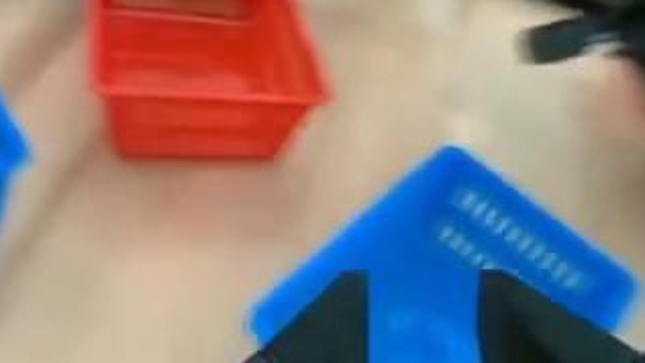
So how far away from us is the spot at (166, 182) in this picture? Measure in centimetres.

Close to 33.7cm.

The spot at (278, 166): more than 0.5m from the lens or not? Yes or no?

No

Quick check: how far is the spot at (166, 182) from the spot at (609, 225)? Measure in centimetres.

My estimate is 27.0cm.

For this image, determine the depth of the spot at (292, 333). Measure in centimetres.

Close to 7.9cm.

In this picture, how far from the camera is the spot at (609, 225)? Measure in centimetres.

It's 40.7cm away.

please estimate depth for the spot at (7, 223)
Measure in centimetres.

The camera is 29.7cm from the spot at (7, 223).

